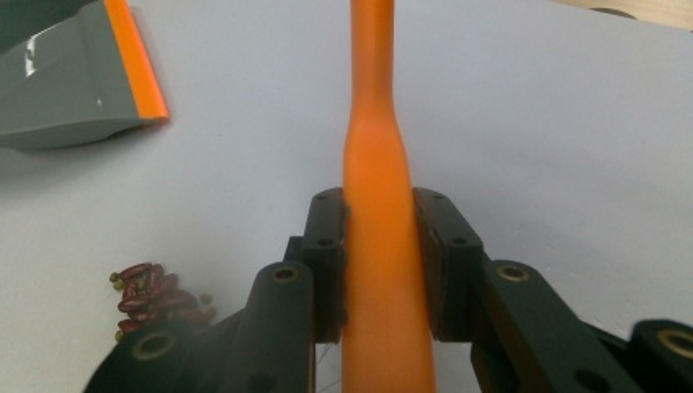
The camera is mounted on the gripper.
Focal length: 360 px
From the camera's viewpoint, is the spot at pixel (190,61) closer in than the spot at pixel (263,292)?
no
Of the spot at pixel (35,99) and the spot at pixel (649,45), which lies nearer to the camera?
the spot at pixel (649,45)
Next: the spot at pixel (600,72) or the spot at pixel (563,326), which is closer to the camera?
the spot at pixel (563,326)
